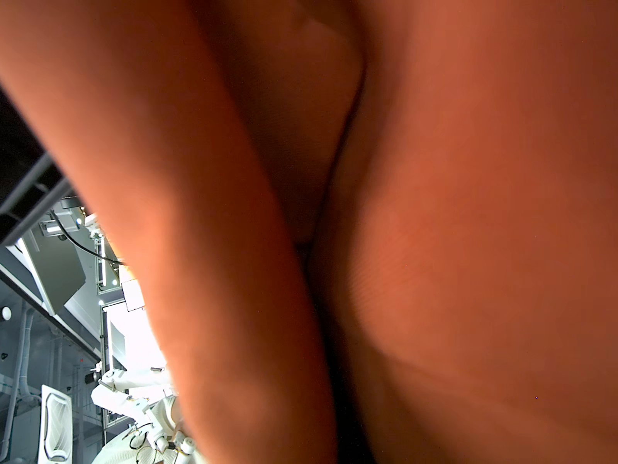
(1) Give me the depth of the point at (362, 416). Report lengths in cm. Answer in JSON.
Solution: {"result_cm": 6.4}
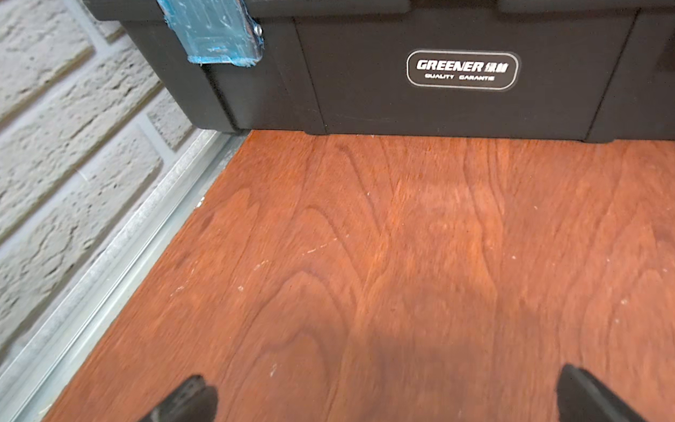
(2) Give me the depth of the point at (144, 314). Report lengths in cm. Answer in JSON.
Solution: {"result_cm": 22.5}
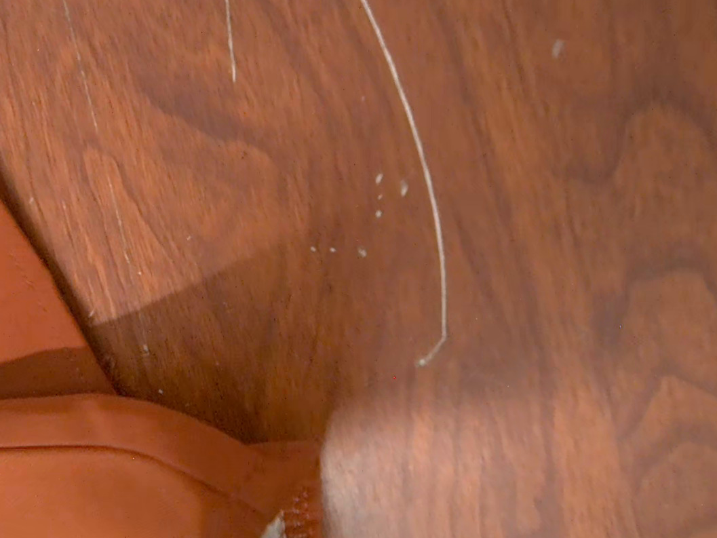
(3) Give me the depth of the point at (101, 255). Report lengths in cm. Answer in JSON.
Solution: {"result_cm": 11.2}
